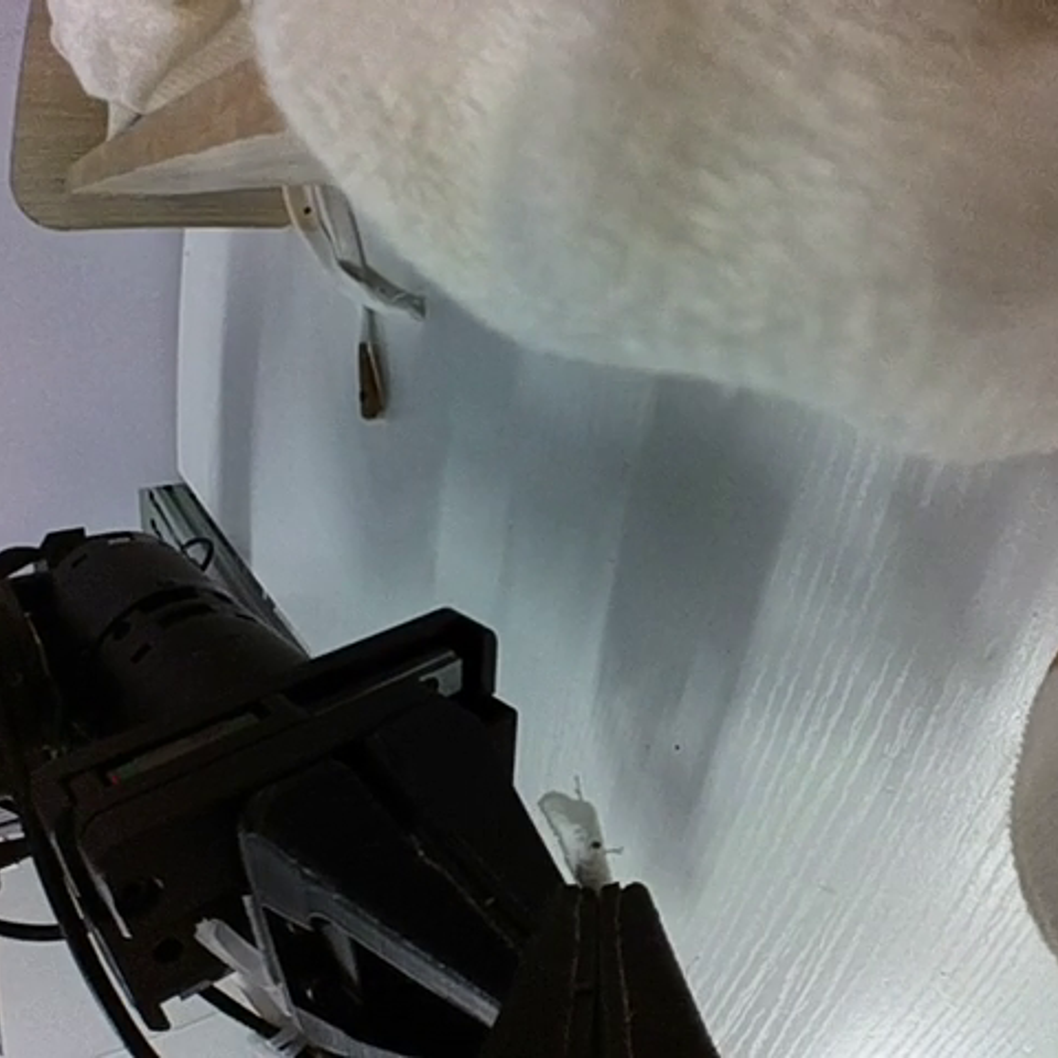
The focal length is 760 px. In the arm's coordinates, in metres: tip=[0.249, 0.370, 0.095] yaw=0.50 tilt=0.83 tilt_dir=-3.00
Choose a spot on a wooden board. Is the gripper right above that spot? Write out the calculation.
Wooden board: pixel (58, 131)
Spot straight below the gripper: (912, 691)
Offset right in the image ≈ -0.306 m
Offset up in the image ≈ 0.199 m
Image right, in the arm's axes = (cos(yaw), sin(yaw)) = (cos(0.50), sin(0.50)) = (0.878, 0.479)
Image up, in the arm's axes = (-sin(yaw), cos(yaw)) = (-0.479, 0.878)
Move = offset right × image right + offset up × image up = -0.306 × (0.878, 0.479) + 0.199 × (-0.479, 0.878) = (-0.364, 0.028) m
Goal = tip + move = (0.249, 0.370) + (-0.364, 0.028) = (-0.115, 0.398) m
Distance to move = √((-0.364)² + 0.028²) = 0.365 m
Lined up (within 0.02 m)? 0.365 ≥ 0.02, so no
